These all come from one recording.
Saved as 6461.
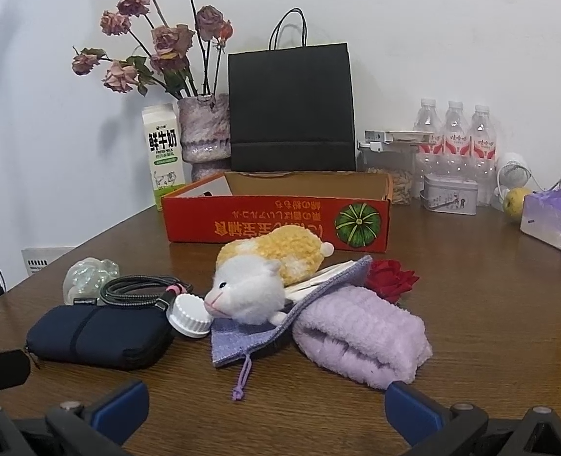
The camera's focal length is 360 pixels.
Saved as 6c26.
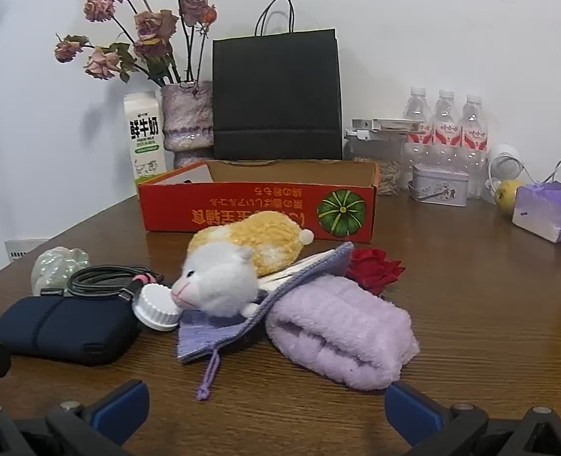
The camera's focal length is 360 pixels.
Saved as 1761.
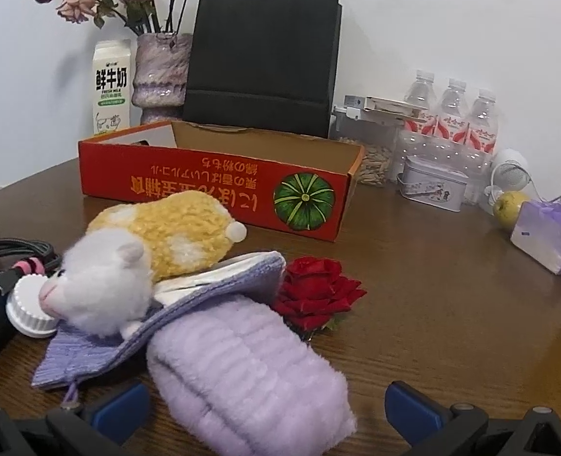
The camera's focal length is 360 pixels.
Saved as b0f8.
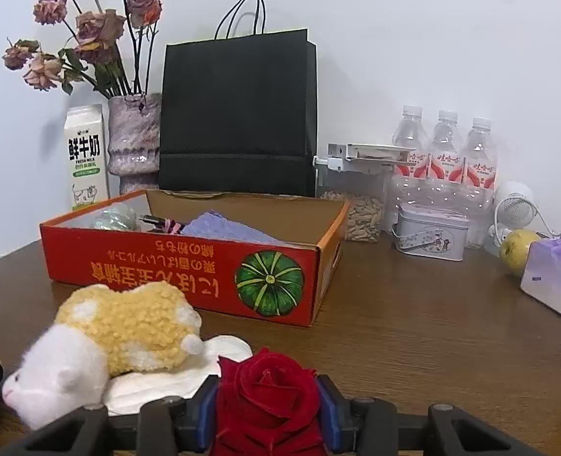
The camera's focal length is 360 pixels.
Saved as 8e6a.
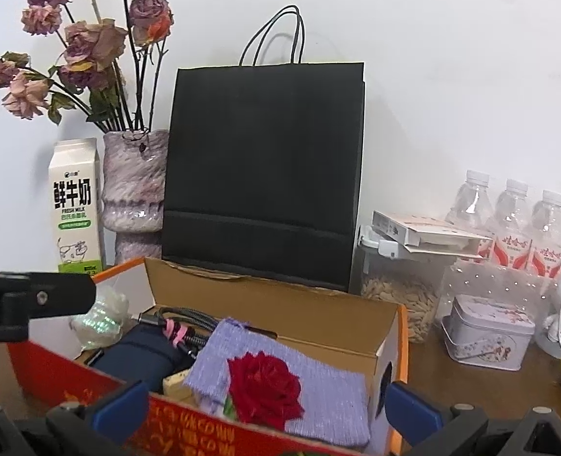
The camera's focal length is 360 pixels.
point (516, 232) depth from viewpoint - 42.0 cm
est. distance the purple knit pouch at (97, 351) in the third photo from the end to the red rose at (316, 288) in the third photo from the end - 13.3 cm
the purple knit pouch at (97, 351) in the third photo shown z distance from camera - 16.4 cm
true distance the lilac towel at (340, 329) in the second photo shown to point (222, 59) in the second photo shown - 64.0 cm
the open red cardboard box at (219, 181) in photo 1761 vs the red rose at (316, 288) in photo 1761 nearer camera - the red rose
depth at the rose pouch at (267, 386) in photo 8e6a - 21.7 cm
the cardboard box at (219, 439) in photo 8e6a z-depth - 17.7 cm
